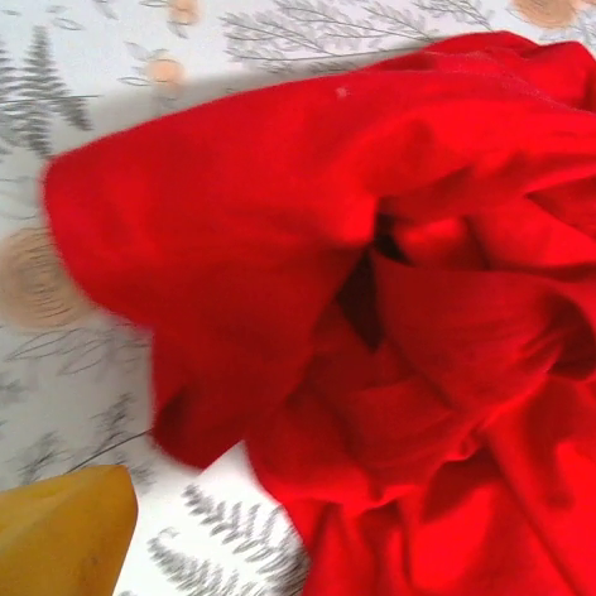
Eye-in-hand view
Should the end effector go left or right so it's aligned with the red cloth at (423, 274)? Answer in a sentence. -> The side of the gripper that the red cloth at (423, 274) is on is the right.
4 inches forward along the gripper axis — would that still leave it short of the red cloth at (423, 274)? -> no
